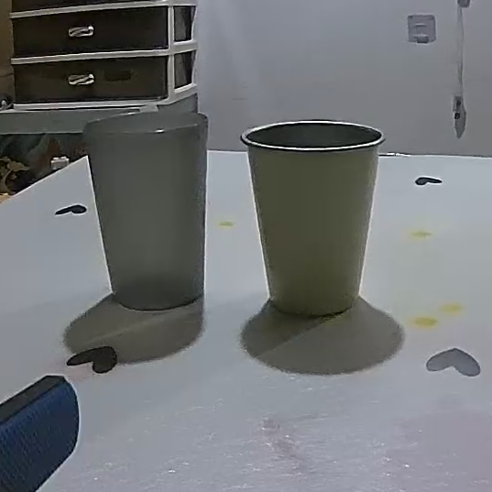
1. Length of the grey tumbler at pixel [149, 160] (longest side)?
0.13m
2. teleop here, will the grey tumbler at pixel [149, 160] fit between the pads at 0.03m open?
No
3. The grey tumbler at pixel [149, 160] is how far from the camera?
0.38m
